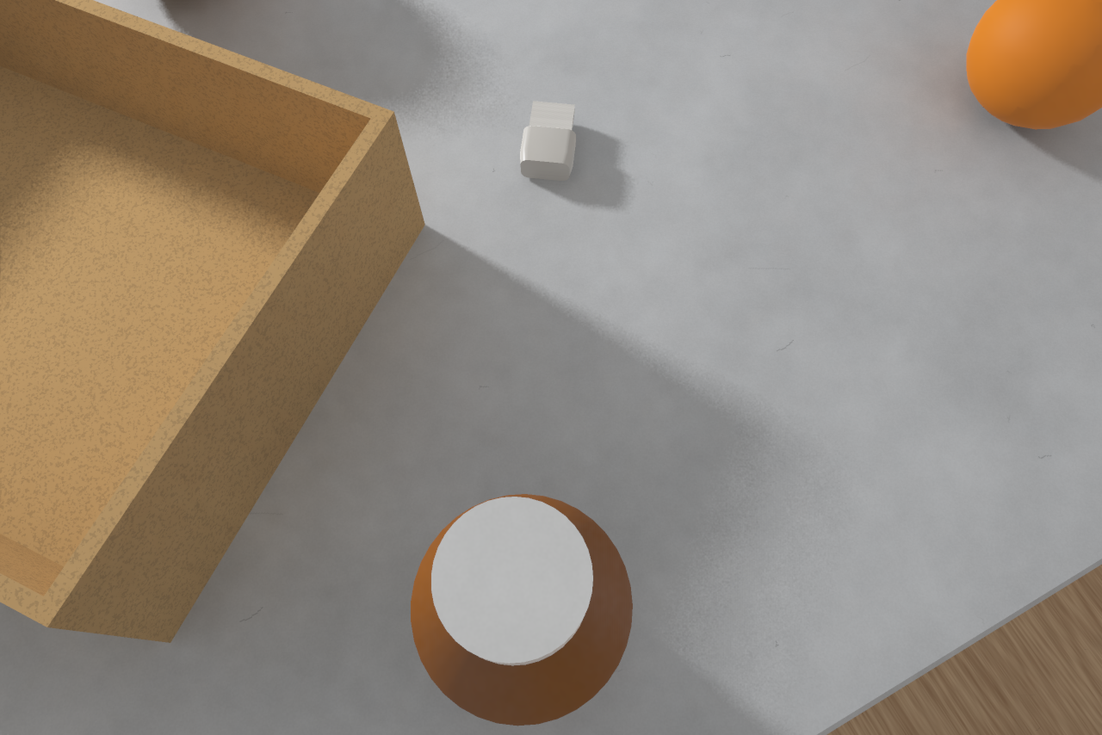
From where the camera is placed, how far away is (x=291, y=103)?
29.9cm

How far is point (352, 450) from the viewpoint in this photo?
312mm

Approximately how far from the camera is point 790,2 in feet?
1.338

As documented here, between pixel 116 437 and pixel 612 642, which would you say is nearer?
pixel 612 642

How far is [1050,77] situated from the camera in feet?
1.081

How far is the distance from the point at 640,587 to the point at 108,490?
212 millimetres

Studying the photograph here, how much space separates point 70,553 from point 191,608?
0.173ft

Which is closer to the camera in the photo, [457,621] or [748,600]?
[457,621]

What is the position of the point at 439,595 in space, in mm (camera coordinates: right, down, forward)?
(-20, 42, 140)

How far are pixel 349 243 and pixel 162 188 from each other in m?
0.129

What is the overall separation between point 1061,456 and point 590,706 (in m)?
0.214

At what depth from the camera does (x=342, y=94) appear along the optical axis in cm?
28.8

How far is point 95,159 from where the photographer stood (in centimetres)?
36.5

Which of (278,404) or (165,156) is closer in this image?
(278,404)

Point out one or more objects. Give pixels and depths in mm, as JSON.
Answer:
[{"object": "bottle", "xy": [521, 609], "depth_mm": 139}]

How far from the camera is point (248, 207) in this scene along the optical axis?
1.162ft

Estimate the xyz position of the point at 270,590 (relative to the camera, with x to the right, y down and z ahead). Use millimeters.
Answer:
(-106, 85, 290)

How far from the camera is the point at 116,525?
226 mm
